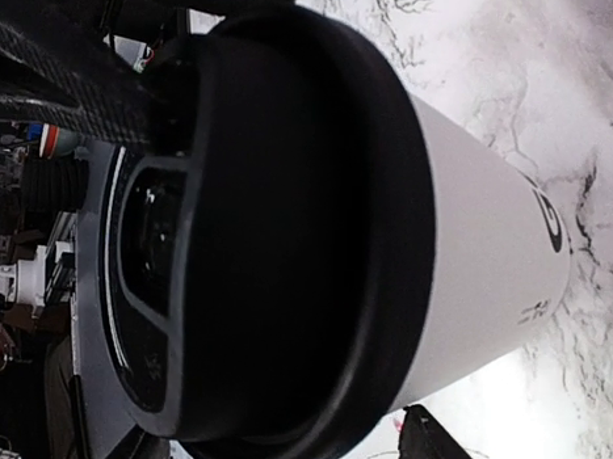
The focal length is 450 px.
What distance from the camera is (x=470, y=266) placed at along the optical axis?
6.9cm

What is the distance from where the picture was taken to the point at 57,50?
5.8 cm

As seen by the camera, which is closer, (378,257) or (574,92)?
(378,257)

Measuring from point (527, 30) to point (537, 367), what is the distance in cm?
12.0

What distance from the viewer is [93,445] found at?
57.2cm

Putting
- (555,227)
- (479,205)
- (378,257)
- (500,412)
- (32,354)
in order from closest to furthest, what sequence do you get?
(378,257)
(479,205)
(555,227)
(500,412)
(32,354)

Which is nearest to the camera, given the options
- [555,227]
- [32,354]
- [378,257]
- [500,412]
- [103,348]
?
[378,257]

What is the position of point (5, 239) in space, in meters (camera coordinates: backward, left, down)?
(-2.409, 1.878, 0.084)

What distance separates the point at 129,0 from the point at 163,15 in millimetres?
40

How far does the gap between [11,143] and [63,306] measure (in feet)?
5.315

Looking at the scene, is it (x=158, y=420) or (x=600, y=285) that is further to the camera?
(x=600, y=285)

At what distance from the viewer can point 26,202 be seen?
2.152ft

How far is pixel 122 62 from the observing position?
0.208ft

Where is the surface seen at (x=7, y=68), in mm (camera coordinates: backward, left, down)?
(-83, 68, -36)

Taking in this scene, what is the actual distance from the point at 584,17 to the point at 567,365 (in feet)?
0.383

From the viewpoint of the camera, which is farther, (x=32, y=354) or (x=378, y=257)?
(x=32, y=354)

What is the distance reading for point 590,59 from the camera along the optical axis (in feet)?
0.410

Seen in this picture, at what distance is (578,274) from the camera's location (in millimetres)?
127

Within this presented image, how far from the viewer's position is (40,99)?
0.250 ft

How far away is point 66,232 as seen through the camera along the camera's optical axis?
2.637ft

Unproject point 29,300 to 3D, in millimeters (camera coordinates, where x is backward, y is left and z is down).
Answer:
(-922, 649, 177)

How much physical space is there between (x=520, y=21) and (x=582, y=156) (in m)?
0.058

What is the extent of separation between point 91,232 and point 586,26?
666mm
